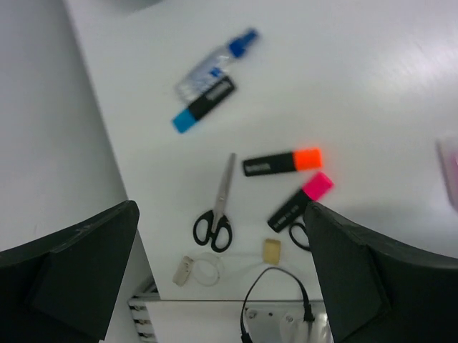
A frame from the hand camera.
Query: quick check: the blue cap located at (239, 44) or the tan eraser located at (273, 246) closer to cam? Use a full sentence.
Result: Between the tan eraser located at (273, 246) and the blue cap located at (239, 44), the nearer to the camera turns out to be the blue cap.
